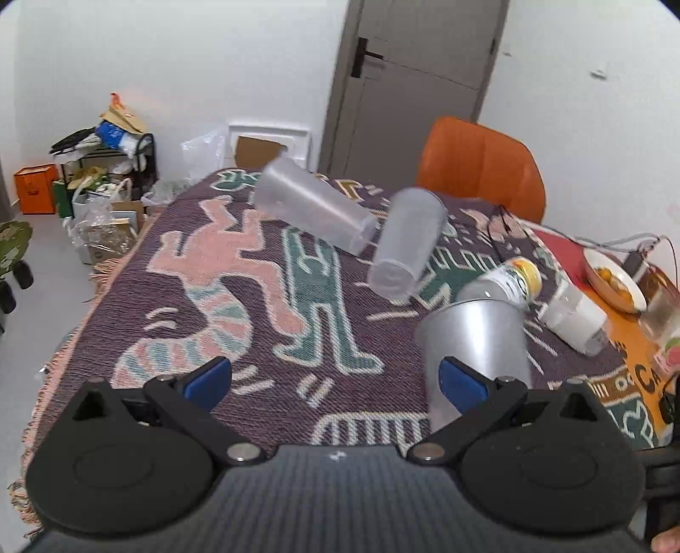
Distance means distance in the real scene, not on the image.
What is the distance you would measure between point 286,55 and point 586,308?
5.356ft

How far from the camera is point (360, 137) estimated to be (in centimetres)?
159.3

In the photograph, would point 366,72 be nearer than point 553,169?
No

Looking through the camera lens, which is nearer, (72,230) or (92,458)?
(92,458)

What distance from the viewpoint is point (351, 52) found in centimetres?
128.0

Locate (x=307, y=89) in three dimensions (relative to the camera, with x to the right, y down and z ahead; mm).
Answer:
(-155, -1003, 1413)

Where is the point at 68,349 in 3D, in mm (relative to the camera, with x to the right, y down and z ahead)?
(-252, 62, 212)

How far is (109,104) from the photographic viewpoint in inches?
49.01

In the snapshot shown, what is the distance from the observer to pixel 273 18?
113.2 centimetres

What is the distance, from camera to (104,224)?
2.996 ft

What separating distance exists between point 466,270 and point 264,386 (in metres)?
0.31

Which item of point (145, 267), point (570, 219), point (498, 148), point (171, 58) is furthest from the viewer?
point (171, 58)

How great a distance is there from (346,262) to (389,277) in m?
0.07

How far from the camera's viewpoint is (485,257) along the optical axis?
45.1 cm

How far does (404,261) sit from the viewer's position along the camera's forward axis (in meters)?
0.31

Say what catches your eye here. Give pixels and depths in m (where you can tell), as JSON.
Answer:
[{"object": "patterned cloth", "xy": [264, 272], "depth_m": 0.328}, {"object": "white jar", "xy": [574, 315], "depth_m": 0.306}, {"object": "yellow cap", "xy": [528, 274], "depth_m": 0.322}, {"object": "glass", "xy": [661, 315]}, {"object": "orange chair", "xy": [480, 166], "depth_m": 0.831}]

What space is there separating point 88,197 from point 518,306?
1.76m

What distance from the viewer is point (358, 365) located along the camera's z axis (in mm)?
265
